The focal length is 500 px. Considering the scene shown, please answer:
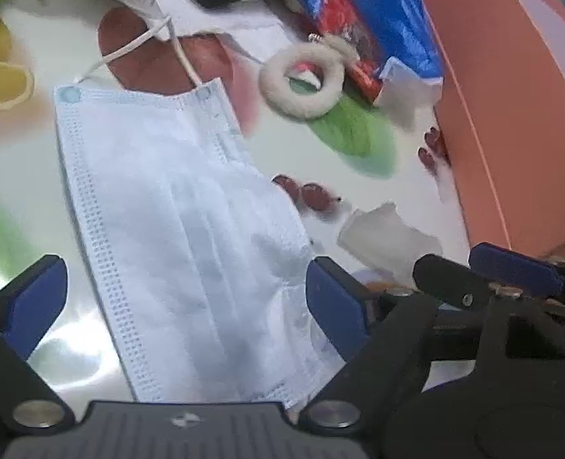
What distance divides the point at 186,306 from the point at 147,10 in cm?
16.3

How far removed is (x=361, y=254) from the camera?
286 mm

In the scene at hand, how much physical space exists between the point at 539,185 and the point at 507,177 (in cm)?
3.0

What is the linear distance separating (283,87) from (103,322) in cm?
18.0

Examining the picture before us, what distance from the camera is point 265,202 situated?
225 mm

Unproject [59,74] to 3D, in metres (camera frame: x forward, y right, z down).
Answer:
(0.223, -0.110, -0.076)

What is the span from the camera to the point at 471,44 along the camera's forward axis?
39.7cm

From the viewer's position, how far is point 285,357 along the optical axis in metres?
0.226

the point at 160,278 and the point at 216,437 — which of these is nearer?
the point at 216,437

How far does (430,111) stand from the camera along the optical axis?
1.383 feet

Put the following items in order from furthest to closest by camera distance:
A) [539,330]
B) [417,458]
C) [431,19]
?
[431,19] > [539,330] > [417,458]

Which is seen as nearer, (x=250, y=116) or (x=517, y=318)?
(x=517, y=318)

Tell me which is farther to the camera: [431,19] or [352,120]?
[431,19]

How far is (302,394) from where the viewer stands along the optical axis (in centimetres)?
22.6

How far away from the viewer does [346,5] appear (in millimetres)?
362

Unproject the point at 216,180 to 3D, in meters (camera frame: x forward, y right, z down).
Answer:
(0.229, -0.030, -0.023)

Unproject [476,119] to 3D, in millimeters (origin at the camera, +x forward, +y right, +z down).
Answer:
(380, 160, -82)

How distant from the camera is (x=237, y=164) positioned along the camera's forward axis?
249 mm

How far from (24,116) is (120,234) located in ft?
0.233

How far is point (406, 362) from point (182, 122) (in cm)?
19.9

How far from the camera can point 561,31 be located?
544mm

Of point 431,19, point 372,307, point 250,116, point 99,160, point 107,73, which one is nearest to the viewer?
point 372,307

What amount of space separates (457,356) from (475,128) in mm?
325
